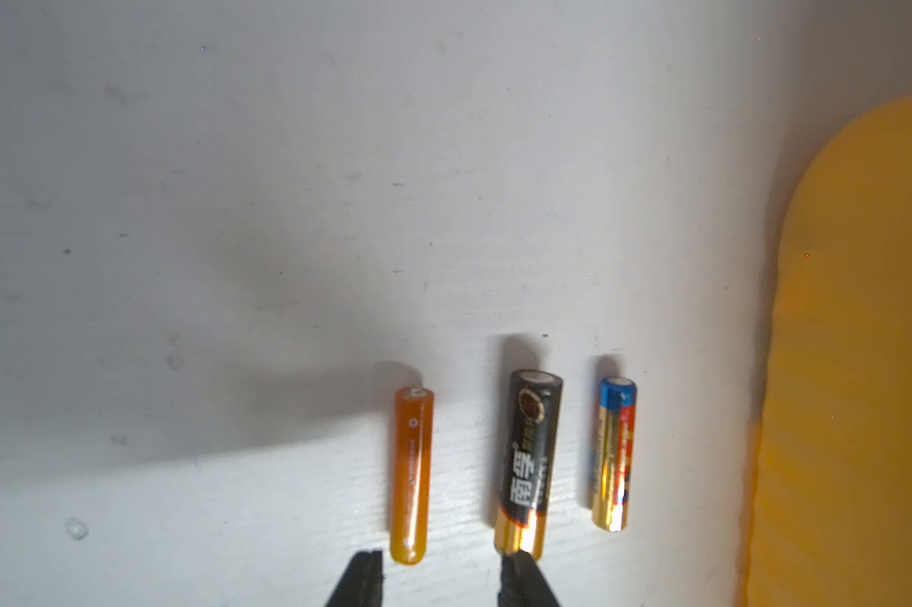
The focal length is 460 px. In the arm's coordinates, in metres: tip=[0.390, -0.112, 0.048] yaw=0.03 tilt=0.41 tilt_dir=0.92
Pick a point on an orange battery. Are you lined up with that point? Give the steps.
Orange battery: at (410, 476)
Going straight down, the gripper lands at: (420, 500)
Error right in the picture ≈ -0.003 m
Error up in the picture ≈ 0.007 m
Picture right, in the arm's axes = (cos(yaw), sin(yaw)) = (cos(0.03), sin(0.03)) = (1.000, 0.030)
Picture up, in the arm's axes = (-sin(yaw), cos(yaw)) = (-0.030, 1.000)
Move = error right · picture right + error up · picture up = -0.003 · (1.000, 0.030) + 0.007 · (-0.030, 1.000) = (-0.003, 0.007) m
Target = tip + move = (0.390, -0.112) + (-0.003, 0.007) = (0.387, -0.105) m
Length of the move = √((-0.003)² + 0.007²) = 0.008 m
Lined up (within 0.02 m)? 0.008 < 0.02, so yes
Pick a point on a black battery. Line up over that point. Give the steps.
Black battery: at (530, 461)
Going straight down, the gripper lands at: (420, 500)
Error right in the picture ≈ 0.028 m
Error up in the picture ≈ 0.010 m
Picture right, in the arm's axes = (cos(yaw), sin(yaw)) = (cos(0.03), sin(0.03)) = (1.000, 0.030)
Picture up, in the arm's axes = (-sin(yaw), cos(yaw)) = (-0.030, 1.000)
Move = error right · picture right + error up · picture up = 0.028 · (1.000, 0.030) + 0.010 · (-0.030, 1.000) = (0.028, 0.011) m
Target = tip + move = (0.390, -0.112) + (0.028, 0.011) = (0.418, -0.101) m
Length of the move = √(0.028² + 0.011²) = 0.030 m
Already lined up (within 0.02 m)? 0.030 ≥ 0.02, so no
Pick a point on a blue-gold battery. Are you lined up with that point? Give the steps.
Blue-gold battery: at (615, 454)
Going straight down, the gripper lands at: (420, 500)
Error right in the picture ≈ 0.057 m
Error up in the picture ≈ 0.006 m
Picture right, in the arm's axes = (cos(yaw), sin(yaw)) = (cos(0.03), sin(0.03)) = (1.000, 0.030)
Picture up, in the arm's axes = (-sin(yaw), cos(yaw)) = (-0.030, 1.000)
Move = error right · picture right + error up · picture up = 0.057 · (1.000, 0.030) + 0.006 · (-0.030, 1.000) = (0.057, 0.008) m
Target = tip + move = (0.390, -0.112) + (0.057, 0.008) = (0.447, -0.104) m
Length of the move = √(0.057² + 0.008²) = 0.058 m
Lined up (within 0.02 m)? 0.058 ≥ 0.02, so no
